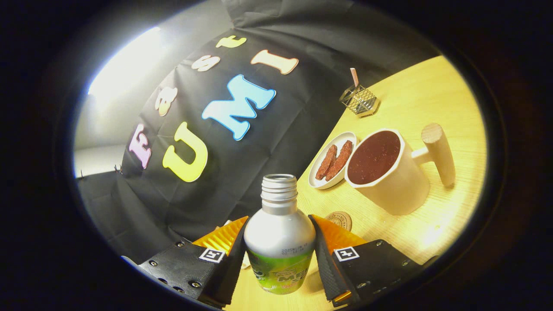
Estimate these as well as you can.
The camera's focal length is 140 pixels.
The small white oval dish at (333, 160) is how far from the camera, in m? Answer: 0.375 m.
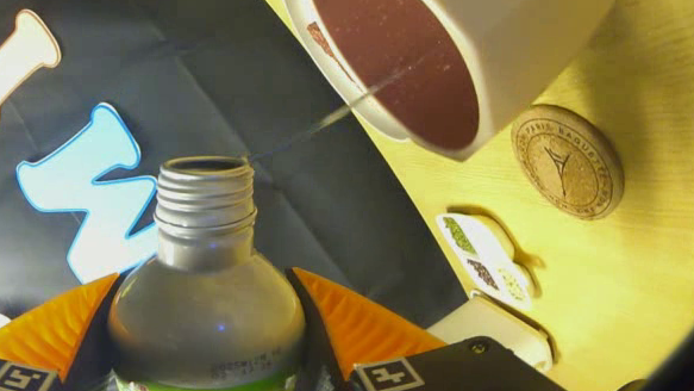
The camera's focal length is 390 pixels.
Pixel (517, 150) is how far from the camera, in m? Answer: 0.256 m.
